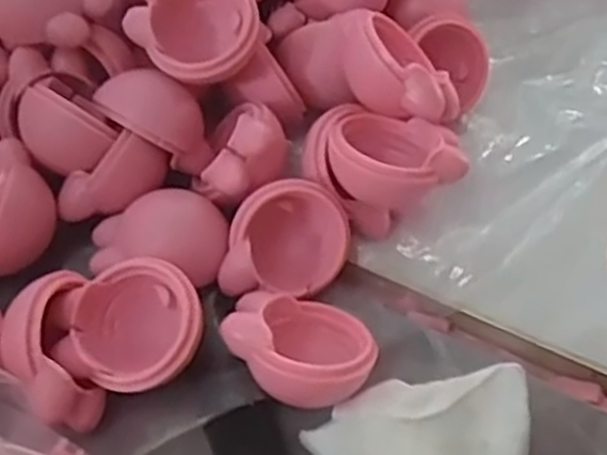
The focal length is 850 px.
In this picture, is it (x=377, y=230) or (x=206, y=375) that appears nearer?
(x=206, y=375)

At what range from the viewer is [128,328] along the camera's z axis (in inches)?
7.67

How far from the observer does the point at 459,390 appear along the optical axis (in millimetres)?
185

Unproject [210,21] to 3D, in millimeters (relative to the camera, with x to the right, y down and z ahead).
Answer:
(-25, -54, 226)

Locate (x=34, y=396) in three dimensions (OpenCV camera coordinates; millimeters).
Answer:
(-56, 35, 177)

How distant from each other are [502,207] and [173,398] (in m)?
0.10

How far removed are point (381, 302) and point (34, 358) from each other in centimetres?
8.6

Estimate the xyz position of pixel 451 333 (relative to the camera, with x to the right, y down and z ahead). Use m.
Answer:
(0.037, 0.026, 0.211)

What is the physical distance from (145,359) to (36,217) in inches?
1.81

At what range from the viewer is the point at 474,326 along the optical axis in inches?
8.32

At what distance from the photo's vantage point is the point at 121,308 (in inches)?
7.76

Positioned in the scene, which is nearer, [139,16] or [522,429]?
[522,429]

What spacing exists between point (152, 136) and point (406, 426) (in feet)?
0.30

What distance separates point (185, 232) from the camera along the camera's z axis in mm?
206

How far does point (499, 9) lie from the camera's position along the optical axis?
0.28m

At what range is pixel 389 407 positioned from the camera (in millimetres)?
188

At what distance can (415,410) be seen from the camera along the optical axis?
186mm

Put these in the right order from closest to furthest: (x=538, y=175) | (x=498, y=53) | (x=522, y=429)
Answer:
(x=522, y=429) → (x=538, y=175) → (x=498, y=53)

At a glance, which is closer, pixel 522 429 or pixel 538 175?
pixel 522 429

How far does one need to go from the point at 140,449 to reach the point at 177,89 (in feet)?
0.29

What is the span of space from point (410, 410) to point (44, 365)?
79mm

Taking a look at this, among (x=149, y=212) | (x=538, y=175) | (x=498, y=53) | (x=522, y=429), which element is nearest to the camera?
(x=522, y=429)

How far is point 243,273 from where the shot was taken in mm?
202
